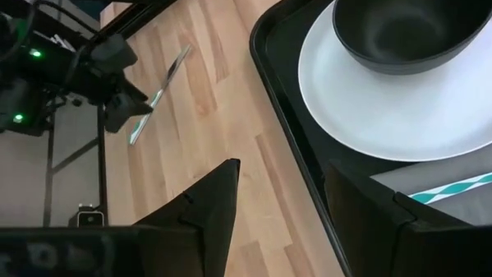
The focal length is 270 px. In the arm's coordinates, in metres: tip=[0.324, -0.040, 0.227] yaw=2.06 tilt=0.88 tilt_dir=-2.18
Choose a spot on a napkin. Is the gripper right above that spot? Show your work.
Napkin: at (485, 196)
Going straight down, the gripper lands at: (370, 215)
Error right in the picture ≈ 0.105 m
Error up in the picture ≈ 0.012 m
Picture right, in the arm's axes = (cos(yaw), sin(yaw)) = (cos(2.06), sin(2.06)) = (-0.470, 0.883)
Picture up, in the arm's axes = (-sin(yaw), cos(yaw)) = (-0.883, -0.470)
Move = error right * picture right + error up * picture up = 0.105 * (-0.470, 0.883) + 0.012 * (-0.883, -0.470) = (-0.060, 0.087) m
Target = tip + move = (0.324, -0.040) + (-0.060, 0.087) = (0.264, 0.047) m
Distance to move = sqrt((-0.060)^2 + 0.087^2) = 0.106 m
Lined up (within 0.02 m)? 0.106 >= 0.02, so no
